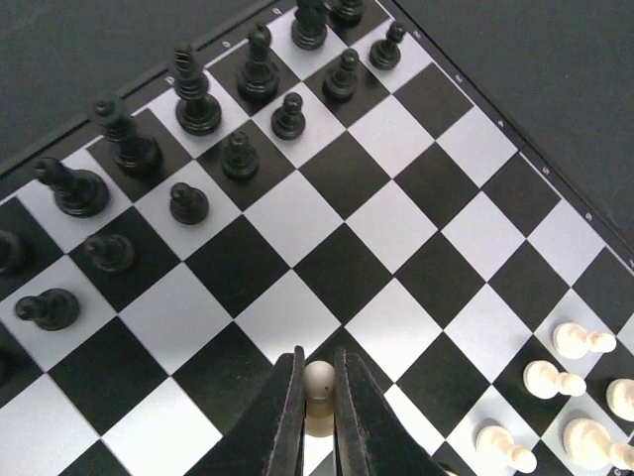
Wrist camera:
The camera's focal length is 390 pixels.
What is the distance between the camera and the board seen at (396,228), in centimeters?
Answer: 17.6 cm.
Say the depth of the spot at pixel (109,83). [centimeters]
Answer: 18.5 cm.
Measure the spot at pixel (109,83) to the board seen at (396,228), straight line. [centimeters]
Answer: 15.3 cm.
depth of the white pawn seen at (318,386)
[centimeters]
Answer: 10.5 cm.
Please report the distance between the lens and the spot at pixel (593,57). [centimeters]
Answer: 23.8 cm.
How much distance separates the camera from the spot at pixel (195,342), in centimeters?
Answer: 15.3 cm.
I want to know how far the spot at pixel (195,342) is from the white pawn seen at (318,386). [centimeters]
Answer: 6.8 cm.
